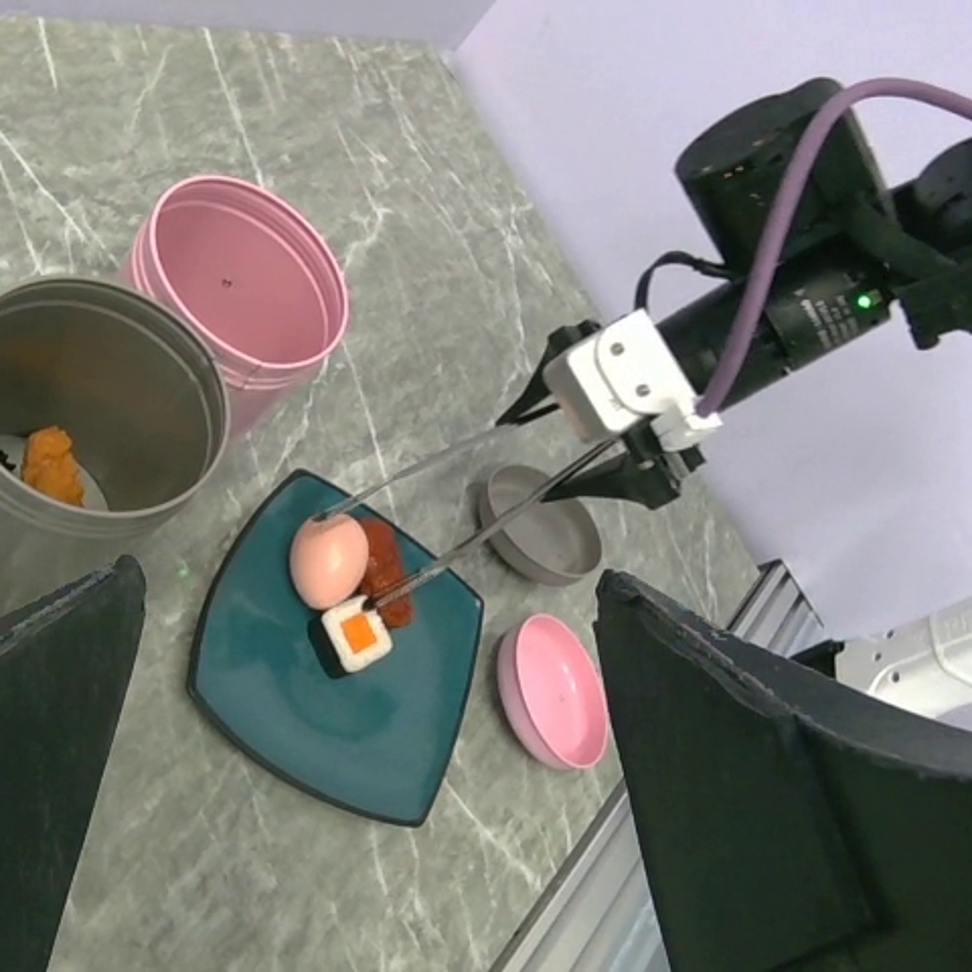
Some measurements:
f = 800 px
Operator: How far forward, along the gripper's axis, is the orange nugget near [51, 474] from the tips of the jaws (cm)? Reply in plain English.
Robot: The along-axis distance from the fingertips to the orange nugget near [51, 474] works out to 16.8cm.
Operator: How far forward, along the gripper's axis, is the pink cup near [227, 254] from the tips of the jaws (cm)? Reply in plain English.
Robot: The along-axis distance from the fingertips to the pink cup near [227, 254] works out to 29.5cm.
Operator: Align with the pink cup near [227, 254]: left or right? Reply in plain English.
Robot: To center on the pink cup near [227, 254], the arm must translate left.
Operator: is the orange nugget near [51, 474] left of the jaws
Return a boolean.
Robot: True
